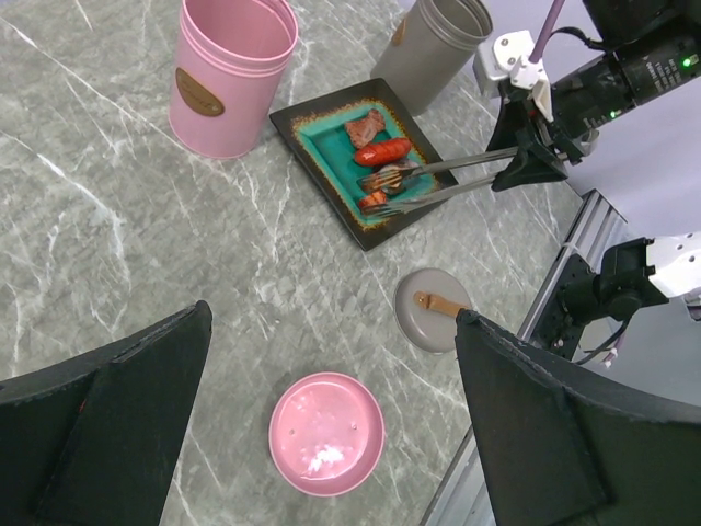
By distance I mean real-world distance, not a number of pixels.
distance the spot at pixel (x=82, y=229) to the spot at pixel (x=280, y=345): 22.3 cm
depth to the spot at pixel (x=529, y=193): 73.2 cm
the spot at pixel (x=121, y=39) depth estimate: 49.9 cm
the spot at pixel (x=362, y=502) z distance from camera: 42.9 cm
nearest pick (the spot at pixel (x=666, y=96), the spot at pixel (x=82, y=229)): The spot at pixel (x=82, y=229)
